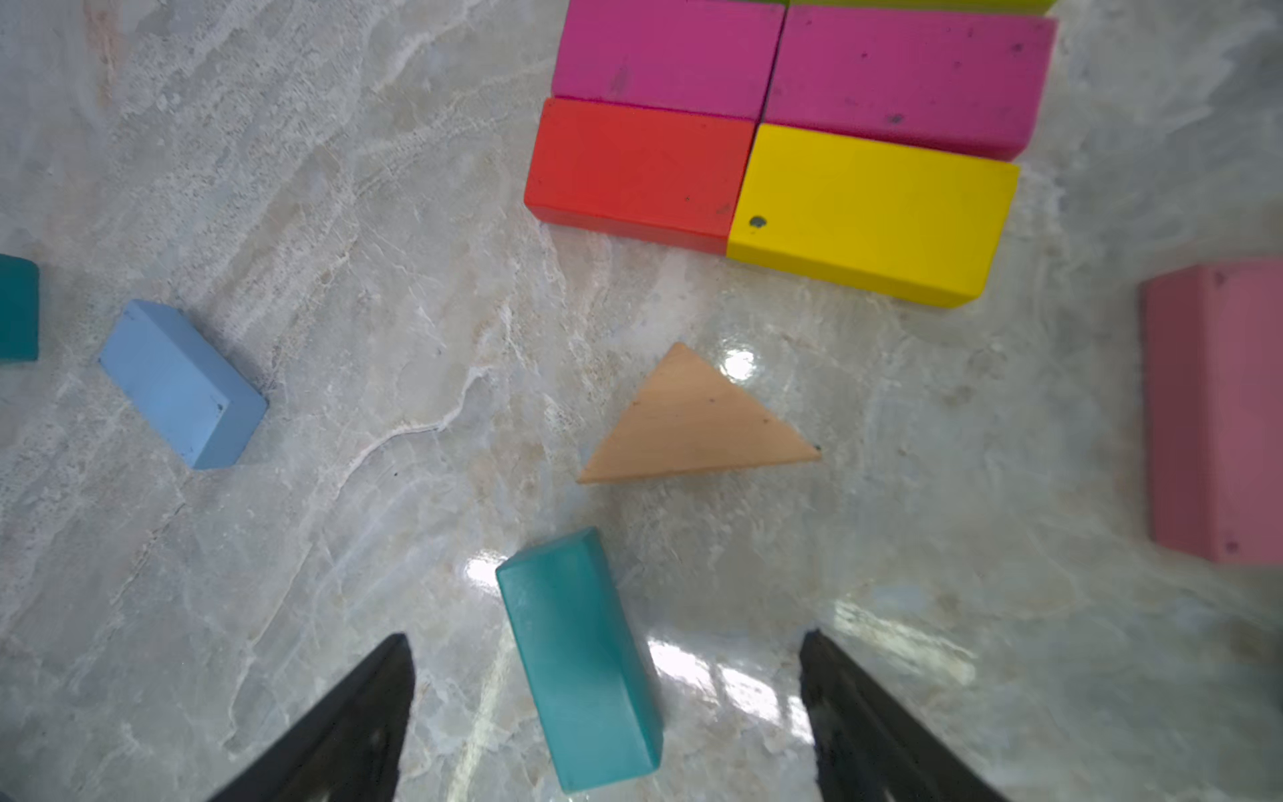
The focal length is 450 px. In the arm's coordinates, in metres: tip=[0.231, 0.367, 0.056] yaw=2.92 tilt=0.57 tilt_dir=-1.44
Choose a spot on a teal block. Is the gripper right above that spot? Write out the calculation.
Teal block: at (580, 661)
Going straight down, the gripper lands at: (647, 589)
Offset right in the picture: about -0.016 m
Offset up in the picture: about -0.015 m
Picture right, in the arm's axes = (cos(yaw), sin(yaw)) = (cos(2.92), sin(2.92)) = (-0.976, 0.220)
Picture up, in the arm's axes = (-sin(yaw), cos(yaw)) = (-0.220, -0.976)
Move = offset right * picture right + offset up * picture up = -0.016 * (-0.976, 0.220) + (-0.015) * (-0.220, -0.976) = (0.019, 0.011) m
Target = tip + move = (0.231, 0.367) + (0.019, 0.011) = (0.250, 0.378) m
Distance to move = sqrt(0.019^2 + 0.011^2) = 0.022 m
Lined up (within 0.02 m)? 0.022 >= 0.02, so no
